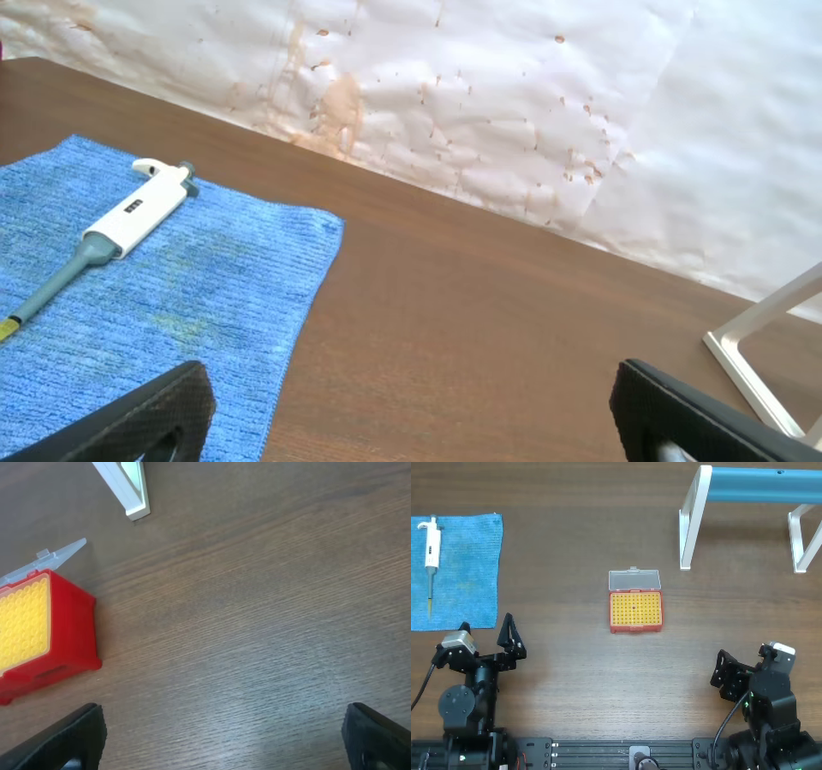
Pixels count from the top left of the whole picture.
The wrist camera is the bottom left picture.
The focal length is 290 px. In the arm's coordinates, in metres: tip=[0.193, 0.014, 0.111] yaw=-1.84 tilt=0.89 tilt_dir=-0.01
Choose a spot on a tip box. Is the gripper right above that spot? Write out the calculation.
Tip box: pixel (11, 637)
Where the gripper would land: (276, 719)
Gap right in the picture ≈ -0.213 m
Gap up in the picture ≈ 0.061 m
Picture right, in the arm's axes = (cos(yaw), sin(yaw)) = (cos(-1.84), sin(-1.84)) = (-0.266, -0.964)
Picture up, in the arm's axes = (-sin(yaw), cos(yaw)) = (0.964, -0.266)
Move = gap right × picture right + gap up × picture up = -0.213 × (-0.266, -0.964) + 0.061 × (0.964, -0.266) = (0.115, 0.189) m
New position = tip + move = (0.193, 0.014) + (0.115, 0.189) = (0.308, 0.203) m
Distance to move = √(0.115² + 0.189²) = 0.221 m
Lined up (within 0.02 m)? 0.221 ≥ 0.02, so no
